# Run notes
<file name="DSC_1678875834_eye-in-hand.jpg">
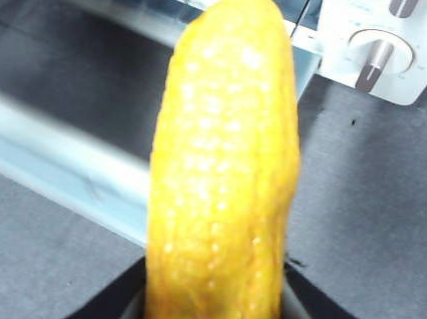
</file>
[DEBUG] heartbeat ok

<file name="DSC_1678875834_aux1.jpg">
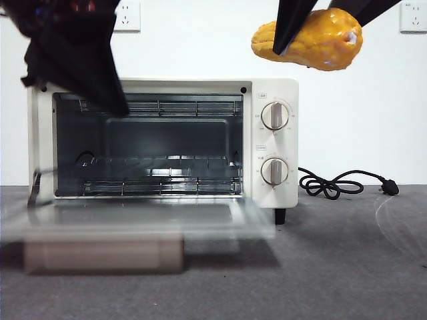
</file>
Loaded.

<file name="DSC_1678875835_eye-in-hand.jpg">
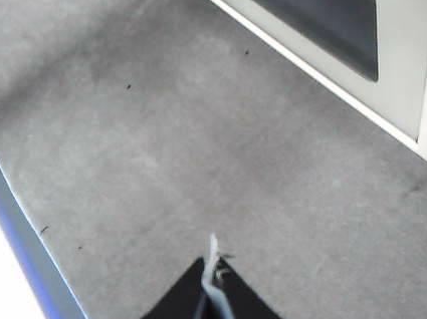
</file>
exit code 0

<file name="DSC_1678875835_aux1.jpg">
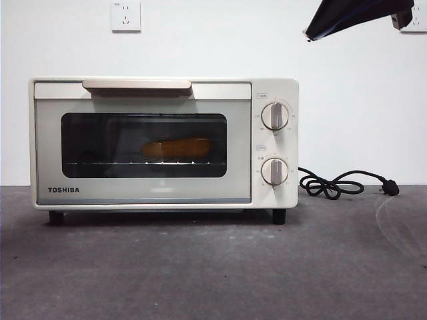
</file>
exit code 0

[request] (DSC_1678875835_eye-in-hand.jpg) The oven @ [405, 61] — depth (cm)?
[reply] roughly 24.1 centimetres
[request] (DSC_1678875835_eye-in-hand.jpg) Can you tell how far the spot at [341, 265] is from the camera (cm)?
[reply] roughly 32.0 centimetres
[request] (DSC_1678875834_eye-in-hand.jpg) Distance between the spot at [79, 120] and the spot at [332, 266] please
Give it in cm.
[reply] roughly 21.6 centimetres
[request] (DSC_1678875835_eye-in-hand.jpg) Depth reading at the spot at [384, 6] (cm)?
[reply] roughly 22.1 centimetres
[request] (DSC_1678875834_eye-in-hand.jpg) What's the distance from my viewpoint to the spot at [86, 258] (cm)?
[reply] roughly 32.0 centimetres
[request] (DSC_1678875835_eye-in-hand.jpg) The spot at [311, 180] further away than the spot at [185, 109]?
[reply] no
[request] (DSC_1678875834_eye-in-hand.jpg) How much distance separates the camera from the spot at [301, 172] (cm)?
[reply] roughly 33.3 centimetres
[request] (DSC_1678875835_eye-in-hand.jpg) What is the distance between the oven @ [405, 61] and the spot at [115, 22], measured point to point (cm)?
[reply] roughly 34.2 centimetres
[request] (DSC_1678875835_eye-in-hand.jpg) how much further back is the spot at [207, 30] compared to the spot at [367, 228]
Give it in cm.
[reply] roughly 12.6 centimetres
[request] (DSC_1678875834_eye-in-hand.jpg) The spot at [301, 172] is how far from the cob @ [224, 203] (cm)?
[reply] roughly 24.9 centimetres
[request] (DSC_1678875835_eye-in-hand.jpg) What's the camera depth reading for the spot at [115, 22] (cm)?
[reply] roughly 49.7 centimetres
